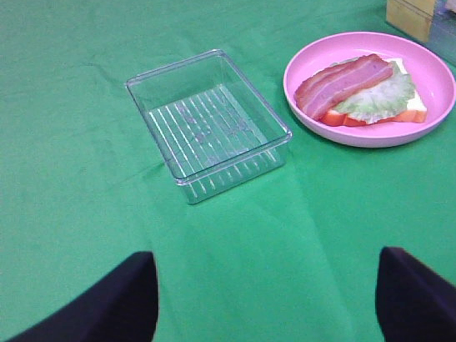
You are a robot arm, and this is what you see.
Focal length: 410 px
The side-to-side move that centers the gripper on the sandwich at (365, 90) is 12.9cm right.
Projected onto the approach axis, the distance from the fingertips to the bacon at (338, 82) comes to 41.3cm.
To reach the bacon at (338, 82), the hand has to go right.
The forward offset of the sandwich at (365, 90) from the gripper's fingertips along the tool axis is 40.6cm.
